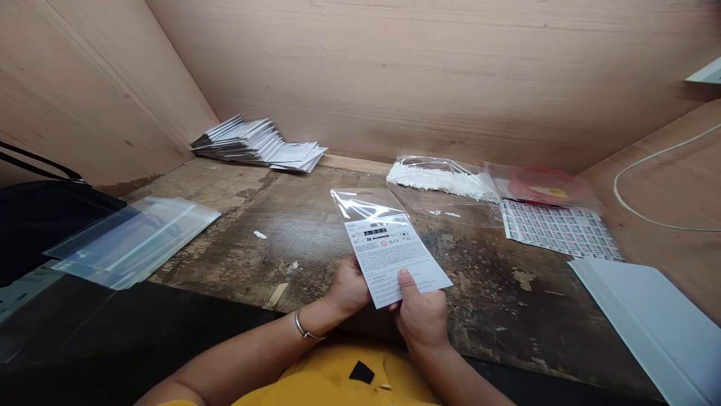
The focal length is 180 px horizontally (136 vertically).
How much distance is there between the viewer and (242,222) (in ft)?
1.345

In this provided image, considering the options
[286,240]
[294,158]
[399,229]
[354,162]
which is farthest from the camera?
[354,162]

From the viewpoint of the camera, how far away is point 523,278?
354mm

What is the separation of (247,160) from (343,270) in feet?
1.755

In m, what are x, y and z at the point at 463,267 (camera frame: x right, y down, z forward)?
(0.226, 0.171, 0.362)

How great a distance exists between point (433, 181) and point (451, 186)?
0.053 metres

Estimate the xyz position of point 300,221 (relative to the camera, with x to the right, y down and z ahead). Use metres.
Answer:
(-0.123, 0.057, 0.422)

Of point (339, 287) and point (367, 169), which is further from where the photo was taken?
point (367, 169)

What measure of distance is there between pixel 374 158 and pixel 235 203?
452 millimetres

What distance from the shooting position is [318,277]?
0.327 metres

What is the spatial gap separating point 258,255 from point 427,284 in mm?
310

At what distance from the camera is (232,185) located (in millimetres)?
497

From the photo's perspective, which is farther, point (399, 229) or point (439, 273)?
point (399, 229)

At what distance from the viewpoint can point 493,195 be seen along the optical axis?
48.3cm

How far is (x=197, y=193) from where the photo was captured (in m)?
0.473

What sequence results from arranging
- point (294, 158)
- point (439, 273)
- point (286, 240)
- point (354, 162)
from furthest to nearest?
point (354, 162) > point (294, 158) > point (286, 240) > point (439, 273)

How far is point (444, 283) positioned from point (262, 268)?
1.017 feet

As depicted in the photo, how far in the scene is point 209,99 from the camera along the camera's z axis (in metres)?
0.551

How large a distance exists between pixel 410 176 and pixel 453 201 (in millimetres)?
156

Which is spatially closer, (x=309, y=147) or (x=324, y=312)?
(x=324, y=312)

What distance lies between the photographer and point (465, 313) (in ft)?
0.988

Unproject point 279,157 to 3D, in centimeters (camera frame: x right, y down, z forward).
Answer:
(-22.5, -18.9, 55.2)

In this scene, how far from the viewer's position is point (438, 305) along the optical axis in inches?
8.76
